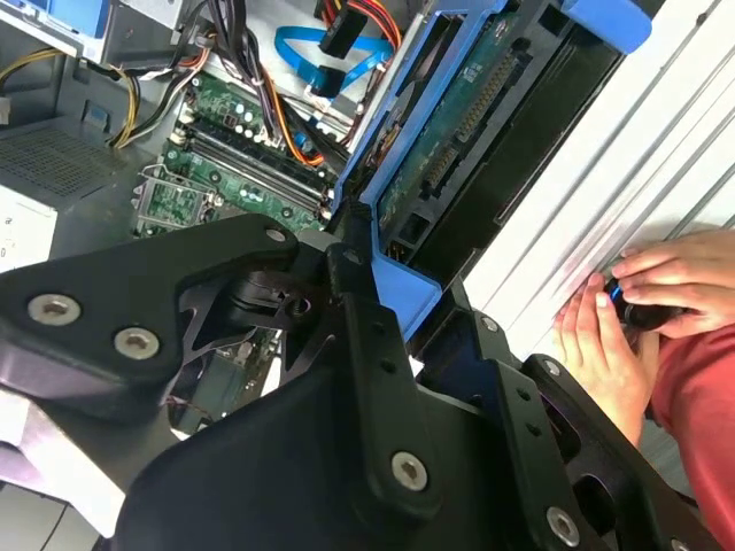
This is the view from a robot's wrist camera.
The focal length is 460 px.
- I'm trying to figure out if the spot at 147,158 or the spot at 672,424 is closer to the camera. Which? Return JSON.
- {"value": "spot at 147,158"}
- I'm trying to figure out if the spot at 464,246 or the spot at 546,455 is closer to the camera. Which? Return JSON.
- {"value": "spot at 546,455"}
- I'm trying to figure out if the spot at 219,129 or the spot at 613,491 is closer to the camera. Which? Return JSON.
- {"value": "spot at 613,491"}
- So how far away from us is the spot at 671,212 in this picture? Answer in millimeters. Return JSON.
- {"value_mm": 448}
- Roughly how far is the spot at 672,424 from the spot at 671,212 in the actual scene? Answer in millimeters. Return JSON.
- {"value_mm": 457}
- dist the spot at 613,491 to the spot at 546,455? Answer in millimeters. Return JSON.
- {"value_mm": 27}
